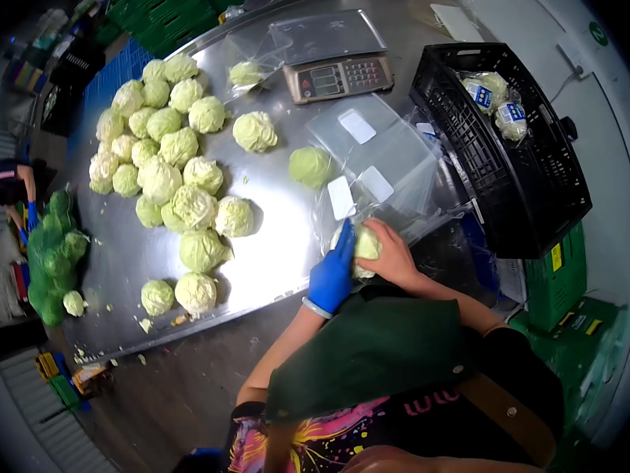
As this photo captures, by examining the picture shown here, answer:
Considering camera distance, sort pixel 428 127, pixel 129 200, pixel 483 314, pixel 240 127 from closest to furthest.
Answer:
pixel 483 314
pixel 240 127
pixel 428 127
pixel 129 200

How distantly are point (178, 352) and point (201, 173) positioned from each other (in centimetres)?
170.4

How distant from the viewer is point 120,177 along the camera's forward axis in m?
0.651

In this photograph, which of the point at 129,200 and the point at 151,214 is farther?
the point at 129,200

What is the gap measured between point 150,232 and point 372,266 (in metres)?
0.787

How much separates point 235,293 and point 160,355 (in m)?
1.722

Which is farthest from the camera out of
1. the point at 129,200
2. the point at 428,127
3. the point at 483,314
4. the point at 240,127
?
the point at 129,200

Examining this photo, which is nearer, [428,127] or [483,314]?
[483,314]

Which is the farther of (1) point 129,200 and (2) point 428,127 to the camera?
(1) point 129,200

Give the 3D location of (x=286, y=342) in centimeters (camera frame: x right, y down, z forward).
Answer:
(-5.2, 20.1, 43.0)

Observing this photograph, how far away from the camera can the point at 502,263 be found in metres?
1.127

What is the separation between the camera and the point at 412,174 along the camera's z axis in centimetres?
67.9

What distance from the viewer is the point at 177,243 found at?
744 mm

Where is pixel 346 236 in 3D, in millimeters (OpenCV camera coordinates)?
(60, 1, 462)

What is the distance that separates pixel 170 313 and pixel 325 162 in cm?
73.8

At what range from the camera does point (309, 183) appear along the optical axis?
2.059ft

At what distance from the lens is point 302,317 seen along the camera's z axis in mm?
447

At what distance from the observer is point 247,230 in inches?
25.18

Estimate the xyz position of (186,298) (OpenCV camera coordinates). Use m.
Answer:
(-0.367, 0.178, 0.610)

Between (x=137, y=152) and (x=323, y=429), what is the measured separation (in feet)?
3.060

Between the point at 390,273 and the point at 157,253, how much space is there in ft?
2.553

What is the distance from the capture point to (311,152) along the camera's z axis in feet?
1.947

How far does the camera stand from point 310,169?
0.592 metres
